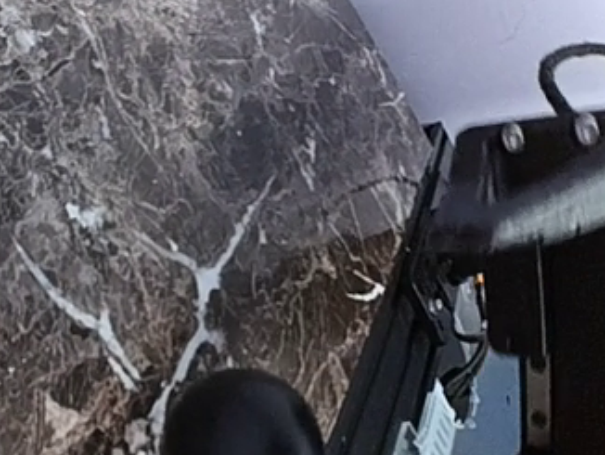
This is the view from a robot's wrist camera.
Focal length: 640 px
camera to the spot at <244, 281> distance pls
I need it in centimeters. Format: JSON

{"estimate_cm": 30.8}

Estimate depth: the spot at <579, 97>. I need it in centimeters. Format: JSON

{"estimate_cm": 65.8}

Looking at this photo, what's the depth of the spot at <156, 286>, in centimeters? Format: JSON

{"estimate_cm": 25.7}

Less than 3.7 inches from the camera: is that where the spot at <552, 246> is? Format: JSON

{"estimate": false}

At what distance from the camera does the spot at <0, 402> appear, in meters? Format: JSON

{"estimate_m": 0.179}

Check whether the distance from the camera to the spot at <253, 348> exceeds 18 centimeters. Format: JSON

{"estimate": true}

